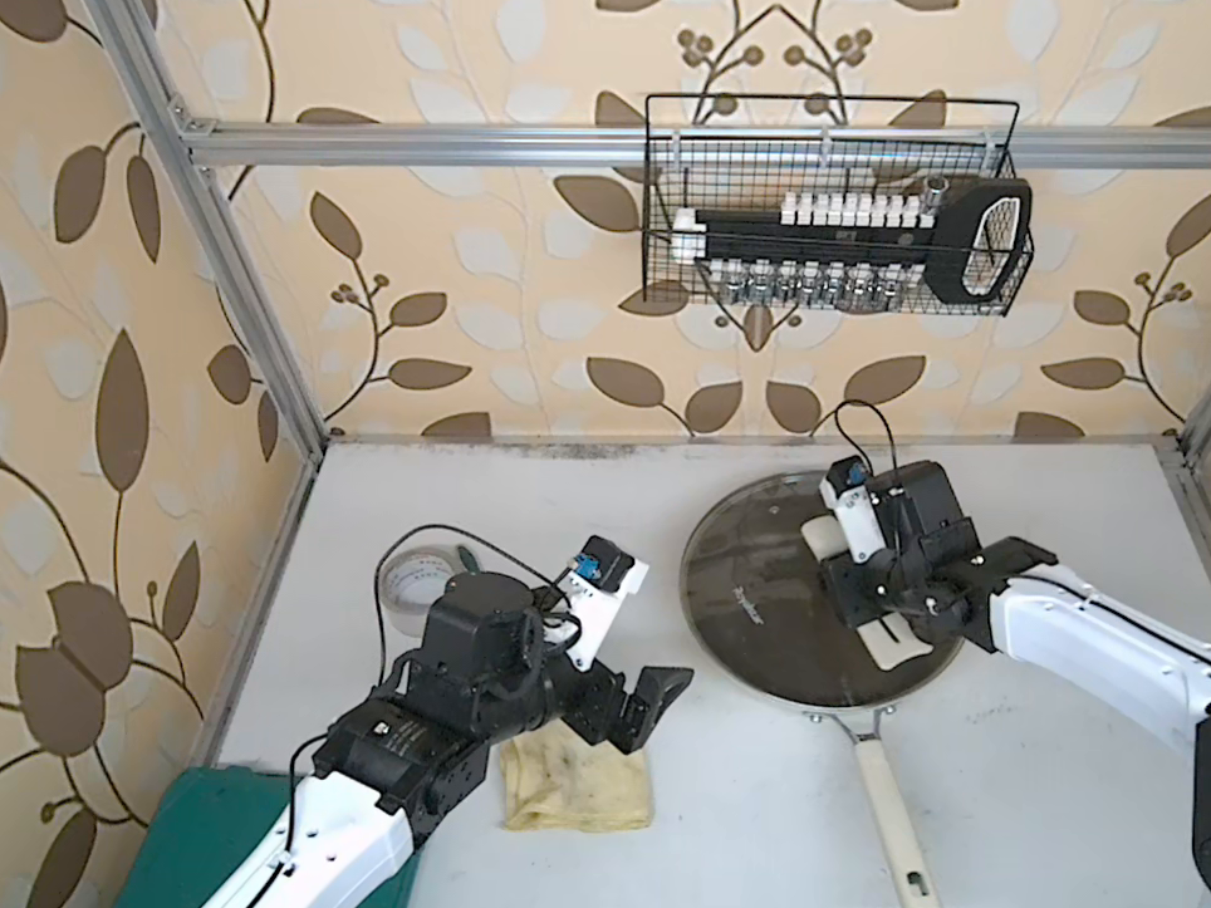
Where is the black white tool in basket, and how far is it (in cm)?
(820, 244), 84.7 cm
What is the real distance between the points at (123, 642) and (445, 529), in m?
0.481
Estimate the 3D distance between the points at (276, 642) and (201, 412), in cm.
27.0
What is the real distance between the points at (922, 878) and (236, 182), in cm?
96.8
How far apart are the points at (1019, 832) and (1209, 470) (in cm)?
64.7
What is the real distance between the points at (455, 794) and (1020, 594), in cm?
39.2
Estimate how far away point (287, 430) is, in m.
1.214
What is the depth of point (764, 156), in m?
0.932
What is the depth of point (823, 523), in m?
0.942
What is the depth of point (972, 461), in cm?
121.8
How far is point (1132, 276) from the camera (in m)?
1.071
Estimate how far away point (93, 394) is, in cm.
83.6
